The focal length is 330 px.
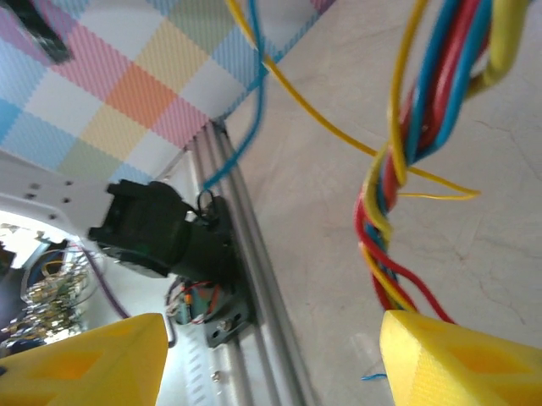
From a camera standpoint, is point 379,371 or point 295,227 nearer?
point 379,371

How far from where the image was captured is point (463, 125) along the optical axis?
271 mm

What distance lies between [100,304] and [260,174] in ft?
1.344

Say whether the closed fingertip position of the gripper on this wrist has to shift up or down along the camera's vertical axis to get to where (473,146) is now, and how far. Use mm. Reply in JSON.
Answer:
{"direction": "up", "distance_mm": 80}

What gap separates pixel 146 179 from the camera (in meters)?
0.682

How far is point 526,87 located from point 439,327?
25.9 cm

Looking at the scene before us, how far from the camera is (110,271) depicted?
649 mm

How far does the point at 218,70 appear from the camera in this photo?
1.886 feet

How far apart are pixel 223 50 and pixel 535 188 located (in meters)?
0.487

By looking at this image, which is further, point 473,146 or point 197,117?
point 197,117

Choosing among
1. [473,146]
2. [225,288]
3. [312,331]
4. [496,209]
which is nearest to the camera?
[496,209]

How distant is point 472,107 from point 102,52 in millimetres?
509

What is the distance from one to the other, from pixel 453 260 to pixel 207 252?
241mm

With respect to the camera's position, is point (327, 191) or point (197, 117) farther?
point (197, 117)

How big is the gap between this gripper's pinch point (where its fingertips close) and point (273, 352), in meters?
0.235

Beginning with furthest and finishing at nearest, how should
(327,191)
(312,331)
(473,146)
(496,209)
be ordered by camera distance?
(327,191) > (312,331) > (473,146) > (496,209)

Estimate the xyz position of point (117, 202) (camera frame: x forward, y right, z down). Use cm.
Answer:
(31.4, -14.2, -0.2)

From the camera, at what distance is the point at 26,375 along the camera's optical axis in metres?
0.062

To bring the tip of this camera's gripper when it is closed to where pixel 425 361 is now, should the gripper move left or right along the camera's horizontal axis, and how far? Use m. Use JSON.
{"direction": "right", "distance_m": 0.031}

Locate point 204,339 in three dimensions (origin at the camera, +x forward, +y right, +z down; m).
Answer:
(0.378, -0.071, 0.154)

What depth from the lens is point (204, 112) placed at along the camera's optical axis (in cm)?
61.8

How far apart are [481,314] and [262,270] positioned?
8.20 inches

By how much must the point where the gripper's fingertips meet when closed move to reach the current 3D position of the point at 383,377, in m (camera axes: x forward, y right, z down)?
(0.140, 0.080, 0.087)

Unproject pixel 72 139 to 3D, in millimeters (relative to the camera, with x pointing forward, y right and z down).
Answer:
(583, -344, -115)

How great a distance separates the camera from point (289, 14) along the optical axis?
546mm

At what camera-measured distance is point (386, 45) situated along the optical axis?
378 millimetres

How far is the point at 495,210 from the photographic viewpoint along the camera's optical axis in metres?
0.228
